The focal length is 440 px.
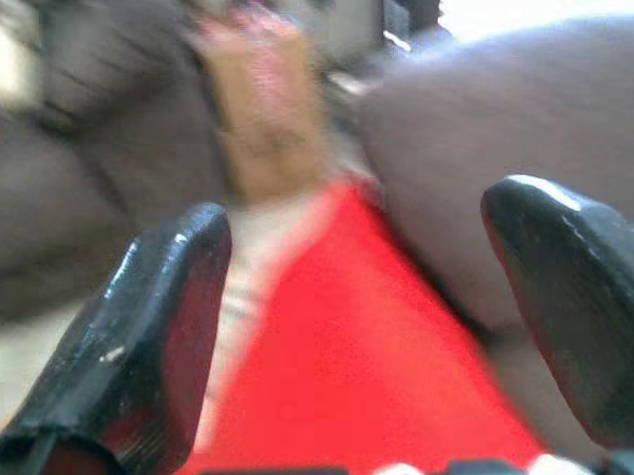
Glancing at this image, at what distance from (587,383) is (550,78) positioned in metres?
0.332

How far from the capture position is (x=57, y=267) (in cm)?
82.2

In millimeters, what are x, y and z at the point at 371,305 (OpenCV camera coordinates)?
(41, 51, 330)

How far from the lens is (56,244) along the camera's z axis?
78.9 cm

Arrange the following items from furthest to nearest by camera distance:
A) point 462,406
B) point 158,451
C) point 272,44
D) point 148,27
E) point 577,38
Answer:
1. point 272,44
2. point 148,27
3. point 577,38
4. point 462,406
5. point 158,451

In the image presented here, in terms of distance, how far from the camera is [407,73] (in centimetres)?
36.8

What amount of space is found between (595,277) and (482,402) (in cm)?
24.6

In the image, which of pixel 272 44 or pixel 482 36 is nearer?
pixel 482 36

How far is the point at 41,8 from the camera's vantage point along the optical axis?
0.741 m

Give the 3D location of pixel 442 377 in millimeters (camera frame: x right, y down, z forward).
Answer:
(83, 93, 290)

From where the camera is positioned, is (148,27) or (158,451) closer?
(158,451)

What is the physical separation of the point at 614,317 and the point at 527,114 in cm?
29.4

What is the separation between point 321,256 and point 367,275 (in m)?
0.046

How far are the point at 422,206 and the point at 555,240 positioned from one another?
0.240 m

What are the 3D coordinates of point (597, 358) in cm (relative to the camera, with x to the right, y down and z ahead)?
(4.4, 1.9, 6.8)

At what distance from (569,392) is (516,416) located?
0.782 ft

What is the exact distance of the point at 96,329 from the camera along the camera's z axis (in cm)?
5.8

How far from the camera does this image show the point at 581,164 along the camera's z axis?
0.986 feet

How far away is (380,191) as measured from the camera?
13.77 inches

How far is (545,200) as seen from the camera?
8.0 cm

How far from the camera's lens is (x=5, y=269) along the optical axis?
795 millimetres

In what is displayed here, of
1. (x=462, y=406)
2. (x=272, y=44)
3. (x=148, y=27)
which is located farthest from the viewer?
(x=272, y=44)

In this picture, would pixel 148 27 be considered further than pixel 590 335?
Yes
